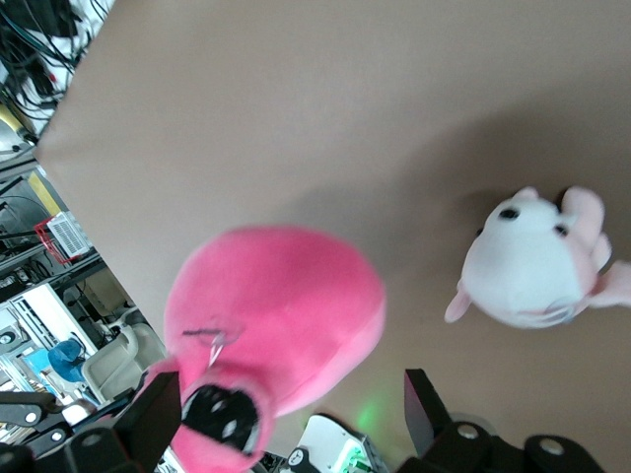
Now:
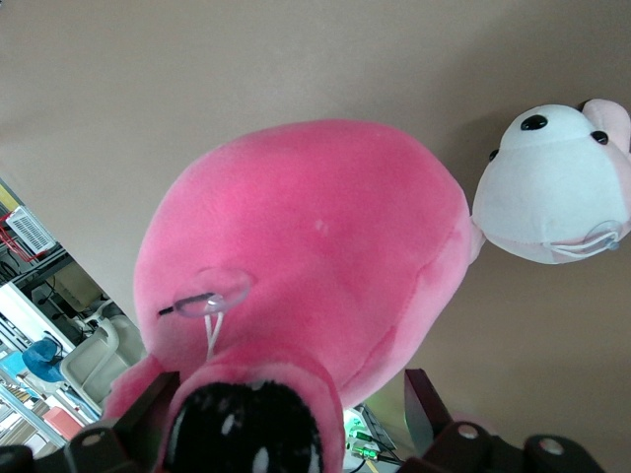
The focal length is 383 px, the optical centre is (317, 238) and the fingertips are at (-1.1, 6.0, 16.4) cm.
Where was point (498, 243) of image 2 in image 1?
[480, 304]
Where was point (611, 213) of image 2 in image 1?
[567, 293]
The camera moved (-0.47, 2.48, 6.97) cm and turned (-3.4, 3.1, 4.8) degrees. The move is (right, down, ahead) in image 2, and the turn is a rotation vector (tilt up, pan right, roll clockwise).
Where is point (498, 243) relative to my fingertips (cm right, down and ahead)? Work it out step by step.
Match in image 1: (480, 304)
Lens distortion: small
Without the rotation = (480, 304) rotated by (3.4, -3.1, -4.8) degrees = (459, 267)
Disparity in x = 459 − 498 = -39 px
Pixels from centre = 459 − 317 = 142 px
Depth = (focal length × move right − pixels from centre × move ahead) / disparity = (383 × (-0.47) − 142 × 6.97) / (-39) = (-180.01 − 989.74) / (-39) = -1169.75 / (-39) = 30.0 cm
Right of the camera ≈ 14.3 cm
Down from the camera ≈ 0.5 cm
From the fingertips = (right, down, depth) − fingertips = (14.3, 0.5, 30.0) − (-1.1, 6.0, 16.4) = (15.4, -5.5, 13.6) cm
Is that point where the fingertips would close? no
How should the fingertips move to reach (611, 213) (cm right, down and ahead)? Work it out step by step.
Match in image 1: (567, 293)
Lens distortion: small
Without the rotation = (567, 293) rotated by (3.4, -3.1, -4.8) degrees = (540, 249)
Disparity in x = 540 − 611 = -71 px
Pixels from centre = 540 − 317 = 223 px
Depth = (focal length × move right − pixels from centre × move ahead) / disparity = (383 × (-0.47) − 223 × 6.97) / (-71) = (-180.01 − 1554.31) / (-71) = -1734.32 / (-71) = 24.4 cm
Right of the camera ≈ 19.0 cm
Down from the camera ≈ -1.6 cm
From the fingertips = (right, down, depth) − fingertips = (19.0, -1.6, 24.4) − (-1.1, 6.0, 16.4) = (20.1, -7.6, 8.0) cm
Is that point where the fingertips would close? no
